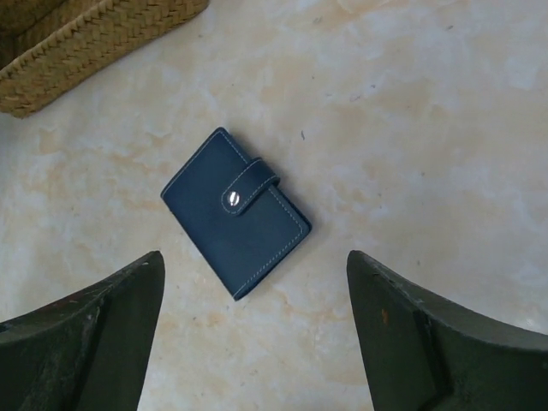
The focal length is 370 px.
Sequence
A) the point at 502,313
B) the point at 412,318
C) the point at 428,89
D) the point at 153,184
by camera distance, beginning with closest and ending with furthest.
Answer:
the point at 412,318
the point at 502,313
the point at 428,89
the point at 153,184

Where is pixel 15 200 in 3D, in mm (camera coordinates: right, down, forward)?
(-279, -5, 391)

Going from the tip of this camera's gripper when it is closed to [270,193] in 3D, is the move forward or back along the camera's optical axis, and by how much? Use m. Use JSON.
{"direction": "forward", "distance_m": 0.100}

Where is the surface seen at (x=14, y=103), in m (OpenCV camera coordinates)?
(-0.252, -0.099, 0.350)

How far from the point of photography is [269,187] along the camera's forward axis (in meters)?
0.25

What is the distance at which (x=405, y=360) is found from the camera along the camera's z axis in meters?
0.09

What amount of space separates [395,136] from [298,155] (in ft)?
0.21

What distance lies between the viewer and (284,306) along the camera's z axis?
258mm

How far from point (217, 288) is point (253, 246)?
0.05m

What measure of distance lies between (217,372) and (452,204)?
0.20 metres

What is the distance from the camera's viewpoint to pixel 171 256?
30.0 centimetres

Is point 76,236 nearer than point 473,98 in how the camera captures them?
No

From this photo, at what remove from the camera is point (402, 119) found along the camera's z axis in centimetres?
23.5

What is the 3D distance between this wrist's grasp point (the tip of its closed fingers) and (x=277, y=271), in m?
0.12

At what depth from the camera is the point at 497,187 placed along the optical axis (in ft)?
0.69

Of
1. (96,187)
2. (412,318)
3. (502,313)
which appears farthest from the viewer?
(96,187)

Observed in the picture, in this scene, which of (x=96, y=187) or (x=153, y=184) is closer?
(x=153, y=184)

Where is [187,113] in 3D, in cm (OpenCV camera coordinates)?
(-7.1, -7.6, 30.4)

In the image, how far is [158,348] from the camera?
0.30 m

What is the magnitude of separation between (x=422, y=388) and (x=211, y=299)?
0.22 m

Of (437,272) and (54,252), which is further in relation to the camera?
(54,252)

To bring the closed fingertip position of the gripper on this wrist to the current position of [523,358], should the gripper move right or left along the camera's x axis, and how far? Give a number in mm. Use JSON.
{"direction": "right", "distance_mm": 41}

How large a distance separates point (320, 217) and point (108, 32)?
0.23 m

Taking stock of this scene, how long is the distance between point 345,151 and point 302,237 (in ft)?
0.21

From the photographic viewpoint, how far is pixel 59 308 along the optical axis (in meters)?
0.09

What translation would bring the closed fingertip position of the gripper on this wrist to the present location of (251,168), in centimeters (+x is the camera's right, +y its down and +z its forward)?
(-0.8, -4.7, 10.4)

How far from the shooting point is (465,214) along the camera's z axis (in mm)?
217
